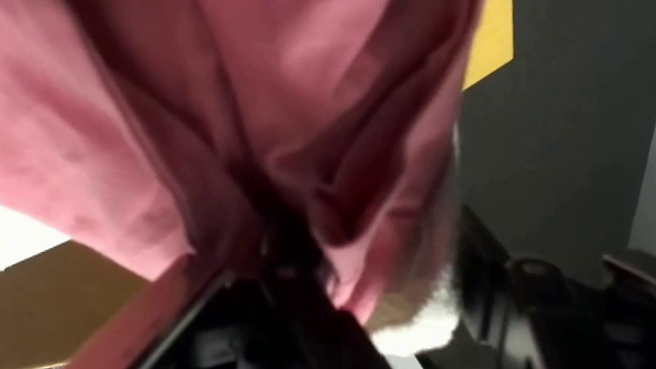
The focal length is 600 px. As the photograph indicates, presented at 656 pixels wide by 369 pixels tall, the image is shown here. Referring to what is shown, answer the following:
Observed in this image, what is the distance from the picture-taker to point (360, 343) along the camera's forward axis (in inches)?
3.75

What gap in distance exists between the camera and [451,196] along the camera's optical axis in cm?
14.1

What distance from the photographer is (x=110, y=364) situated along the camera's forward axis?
0.301 ft

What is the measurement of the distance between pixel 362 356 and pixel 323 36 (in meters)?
0.07

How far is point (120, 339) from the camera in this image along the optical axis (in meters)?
0.10

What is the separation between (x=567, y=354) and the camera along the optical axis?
0.10 metres

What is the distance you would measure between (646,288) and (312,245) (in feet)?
0.22

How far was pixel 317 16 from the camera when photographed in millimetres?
126

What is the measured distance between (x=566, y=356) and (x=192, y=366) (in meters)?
0.07

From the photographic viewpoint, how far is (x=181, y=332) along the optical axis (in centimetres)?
10.1

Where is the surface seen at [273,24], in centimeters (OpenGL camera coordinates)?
(-1.2, 3.5, -12.9)

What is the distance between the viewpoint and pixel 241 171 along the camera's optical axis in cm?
14.1

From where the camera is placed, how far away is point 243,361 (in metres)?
0.12

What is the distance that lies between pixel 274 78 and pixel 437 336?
0.08 m

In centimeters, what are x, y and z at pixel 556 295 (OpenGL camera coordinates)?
(4.5, -2.2, -12.2)

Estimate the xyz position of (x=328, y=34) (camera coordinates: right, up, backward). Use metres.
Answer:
(0.000, 0.032, -0.127)

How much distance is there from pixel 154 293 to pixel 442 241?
69 millimetres

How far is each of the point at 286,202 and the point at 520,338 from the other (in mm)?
59
